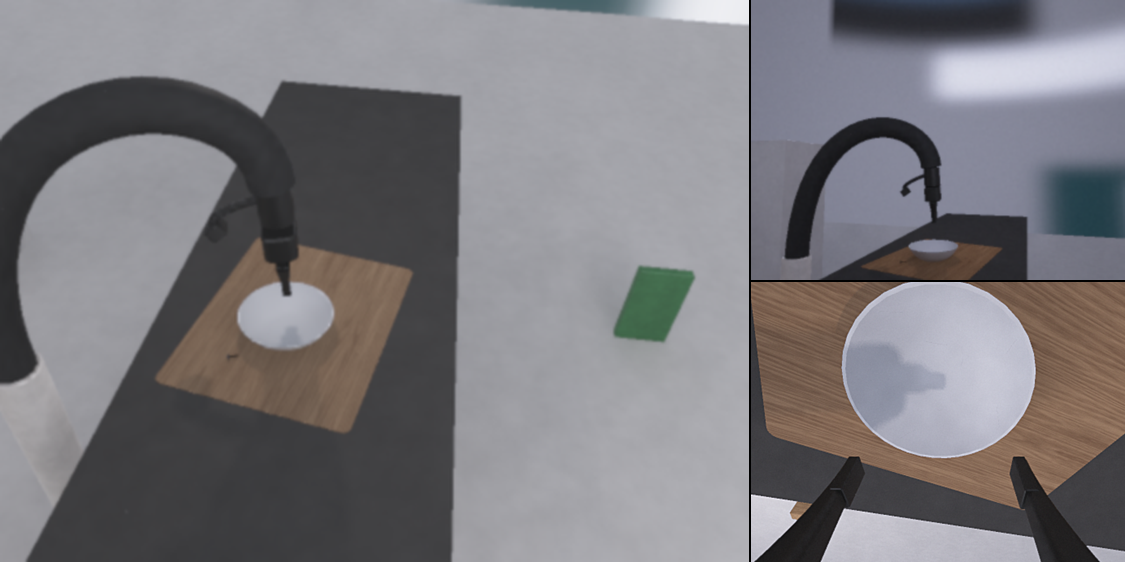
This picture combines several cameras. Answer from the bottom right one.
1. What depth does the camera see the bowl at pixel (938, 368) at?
~22.0 cm
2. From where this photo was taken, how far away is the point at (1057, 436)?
~26.8 cm
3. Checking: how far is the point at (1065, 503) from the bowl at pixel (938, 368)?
~32.3 cm
